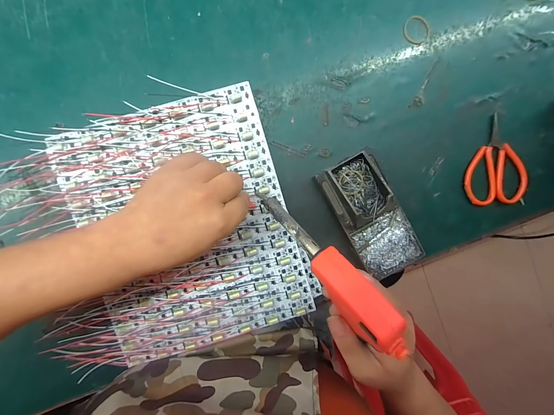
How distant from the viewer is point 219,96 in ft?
0.958

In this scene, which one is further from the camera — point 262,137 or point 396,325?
point 262,137

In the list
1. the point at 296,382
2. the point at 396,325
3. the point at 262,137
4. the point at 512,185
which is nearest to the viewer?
the point at 396,325

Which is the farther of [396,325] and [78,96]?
[78,96]

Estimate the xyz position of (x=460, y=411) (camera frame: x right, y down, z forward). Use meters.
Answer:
(0.569, 0.633, 0.769)

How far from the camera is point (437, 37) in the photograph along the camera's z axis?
31.6 cm

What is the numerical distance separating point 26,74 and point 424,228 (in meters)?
0.533

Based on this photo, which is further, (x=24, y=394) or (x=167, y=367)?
(x=24, y=394)

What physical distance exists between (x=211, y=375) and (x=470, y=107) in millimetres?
450

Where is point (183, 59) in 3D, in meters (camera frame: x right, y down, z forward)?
(-0.115, -0.183, 0.307)

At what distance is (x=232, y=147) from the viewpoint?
29.5cm

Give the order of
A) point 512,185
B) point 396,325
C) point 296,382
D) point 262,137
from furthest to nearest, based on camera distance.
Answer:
point 512,185, point 262,137, point 296,382, point 396,325

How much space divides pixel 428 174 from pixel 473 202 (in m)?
0.070

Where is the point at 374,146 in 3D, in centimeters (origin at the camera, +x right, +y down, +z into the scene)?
(12.6, -7.9, 32.1)

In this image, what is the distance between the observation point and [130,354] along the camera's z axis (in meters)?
0.307

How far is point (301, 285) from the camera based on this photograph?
31.0 centimetres

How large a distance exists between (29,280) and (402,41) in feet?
1.474

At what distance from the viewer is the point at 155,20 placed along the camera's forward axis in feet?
0.995

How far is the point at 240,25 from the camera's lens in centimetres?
30.6

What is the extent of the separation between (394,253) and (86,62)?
45.0 centimetres

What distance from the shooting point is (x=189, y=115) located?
0.291 m

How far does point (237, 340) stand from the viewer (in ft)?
1.007

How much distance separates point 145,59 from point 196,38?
0.067m
